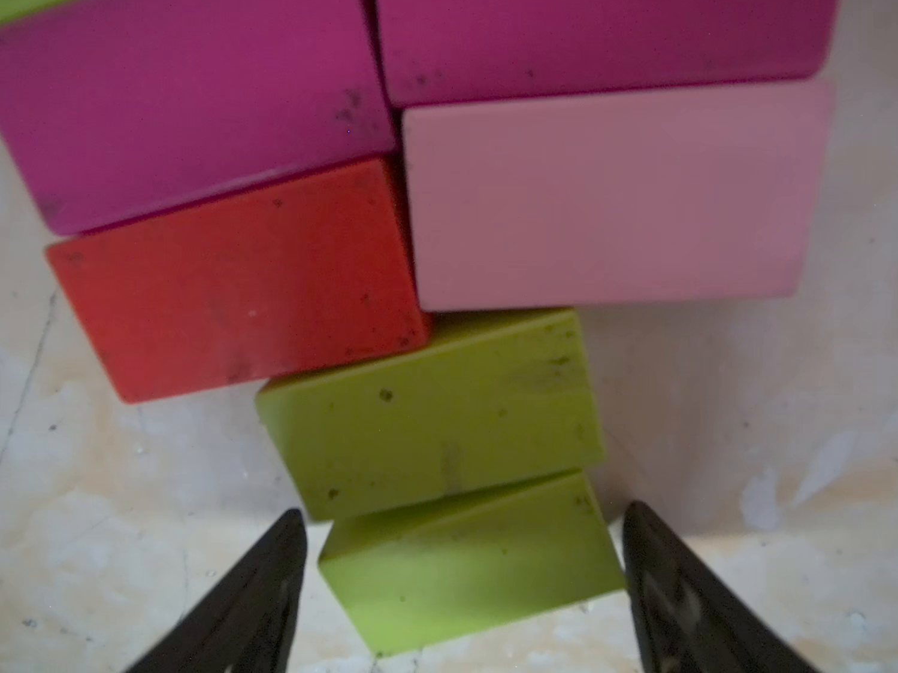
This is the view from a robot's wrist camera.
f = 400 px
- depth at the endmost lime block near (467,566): 3.3 inches.
